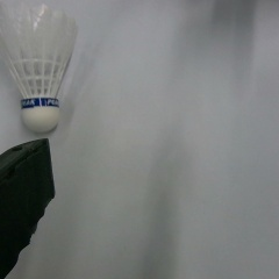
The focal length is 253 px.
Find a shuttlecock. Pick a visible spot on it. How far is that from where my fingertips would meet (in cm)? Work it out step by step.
Where the fingertips would meet: pixel (176, 144), depth ≈ 11.2 cm
Shuttlecock: pixel (35, 64), depth ≈ 16.9 cm
Ahead = object depth - fingertip depth = 16.9 - 11.2 = 5.7 cm
Right of the fingertips ≈ -8.9 cm
Down from the fingertips ≈ -5.3 cm
Straight-line distance = sqrt(ahead^2 + right^2 + down^2) = sqrt(5.7^2 + (-8.9)^2 + (-5.3)^2) = 11.8 cm
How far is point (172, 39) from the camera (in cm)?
22.8
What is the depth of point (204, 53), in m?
0.225
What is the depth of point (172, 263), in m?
0.174
